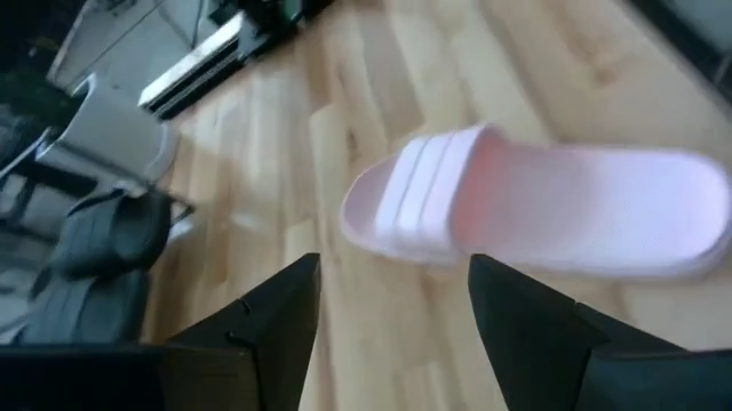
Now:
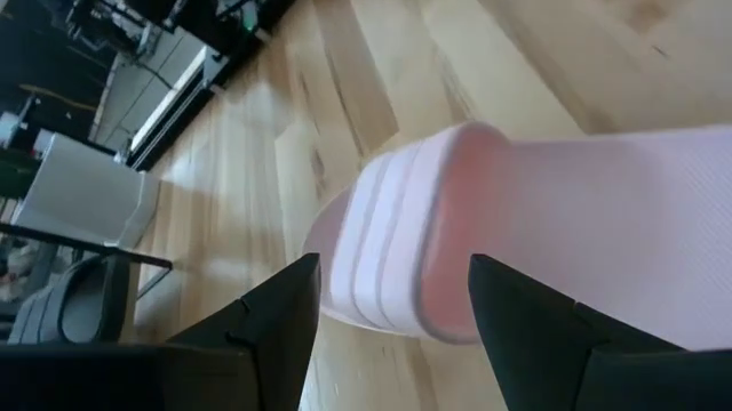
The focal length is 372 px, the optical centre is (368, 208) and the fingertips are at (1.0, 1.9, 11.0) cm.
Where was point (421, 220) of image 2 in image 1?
[452, 192]
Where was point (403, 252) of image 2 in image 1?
[436, 211]
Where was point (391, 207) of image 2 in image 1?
[429, 180]
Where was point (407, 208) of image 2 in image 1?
[440, 182]
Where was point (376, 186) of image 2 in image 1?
[416, 163]
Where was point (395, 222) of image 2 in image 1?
[429, 190]
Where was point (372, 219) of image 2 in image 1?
[410, 186]
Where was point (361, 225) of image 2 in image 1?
[403, 190]
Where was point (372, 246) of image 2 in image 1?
[410, 204]
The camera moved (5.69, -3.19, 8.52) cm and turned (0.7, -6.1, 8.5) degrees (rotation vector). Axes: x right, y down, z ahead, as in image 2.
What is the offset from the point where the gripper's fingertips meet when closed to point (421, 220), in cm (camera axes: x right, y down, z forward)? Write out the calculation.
Match in image 1: (452, 192)
Lens distortion: small
With the camera's turn undone = (452, 192) rotated by (-0.7, 6.1, -8.5) degrees = (492, 181)
Parallax in x = 492 - 421 = 71 px
Pixels from centre = 492 - 368 = 124 px
Depth = (focal length * move right - pixels from centre * move ahead) / parallax = (372 * 5.69 - 124 * 8.52) / 71 = (2116.68 - 1056.48) / 71 = 1060.2 / 71 = 14.9 cm
Right of the camera = (x - centre x) * depth / focal length = (421 - 368) * 14.9 / 372 = 2.1 cm
Down from the camera = (y - centre y) * depth / focal length = (220 - 208) * 14.9 / 372 = 0.5 cm
Offset = (right, down, depth) - fingertips = (2.1, 0.5, 14.9) - (1.0, 1.9, 11.0) = (1.1, -1.4, 3.9) cm
If I closed now, would that point be between the fingertips? no
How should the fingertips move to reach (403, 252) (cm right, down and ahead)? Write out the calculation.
Match in image 1: (436, 211)
Lens distortion: small
With the camera's turn undone = (436, 211) rotated by (-0.7, 6.1, -8.5) degrees = (478, 202)
Parallax in x = 478 - 403 = 75 px
Pixels from centre = 478 - 368 = 110 px
Depth = (focal length * move right - pixels from centre * move ahead) / parallax = (372 * 5.69 - 110 * 8.52) / 75 = (2116.68 - 937.2) / 75 = 1179.48 / 75 = 15.7 cm
Right of the camera = (x - centre x) * depth / focal length = (403 - 368) * 15.7 / 372 = 1.5 cm
Down from the camera = (y - centre y) * depth / focal length = (252 - 208) * 15.7 / 372 = 1.9 cm
Offset = (right, down, depth) - fingertips = (1.5, 1.9, 15.7) - (1.0, 1.9, 11.0) = (0.5, 0.0, 4.7) cm
If I closed now, would that point be between the fingertips? no
